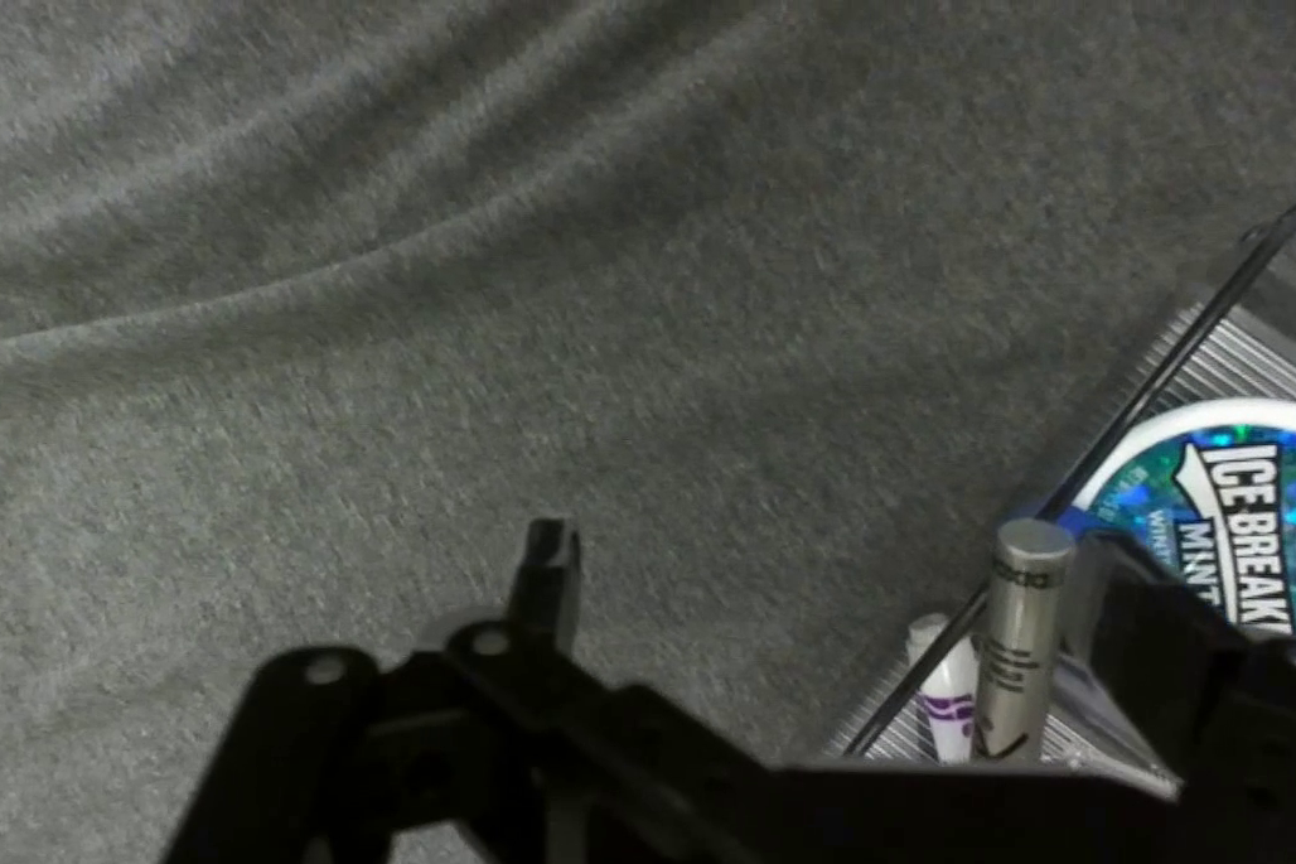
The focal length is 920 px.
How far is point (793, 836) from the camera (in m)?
0.074
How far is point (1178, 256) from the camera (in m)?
0.242
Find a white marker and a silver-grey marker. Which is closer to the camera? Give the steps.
White marker: pixel (944, 698), depth ≈ 24.7 cm
Silver-grey marker: pixel (1034, 553), depth ≈ 18.4 cm
Compare the depths: 18.4 < 24.7
Closer: silver-grey marker
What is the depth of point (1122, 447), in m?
0.219
